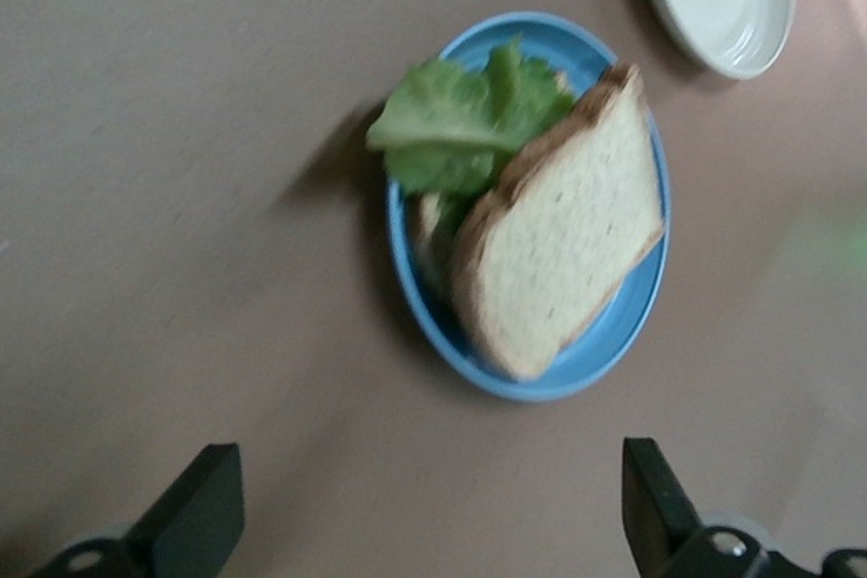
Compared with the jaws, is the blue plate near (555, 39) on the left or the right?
right
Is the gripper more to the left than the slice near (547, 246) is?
yes
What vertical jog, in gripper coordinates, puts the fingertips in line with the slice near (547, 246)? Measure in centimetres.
up: 3.3 centimetres
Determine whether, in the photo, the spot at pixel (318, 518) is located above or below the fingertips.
below
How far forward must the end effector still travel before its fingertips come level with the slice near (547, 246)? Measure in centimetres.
14.5 centimetres
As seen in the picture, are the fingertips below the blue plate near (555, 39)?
yes
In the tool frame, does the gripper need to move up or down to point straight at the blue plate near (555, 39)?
up
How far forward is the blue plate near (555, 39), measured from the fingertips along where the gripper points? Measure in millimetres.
213 millimetres
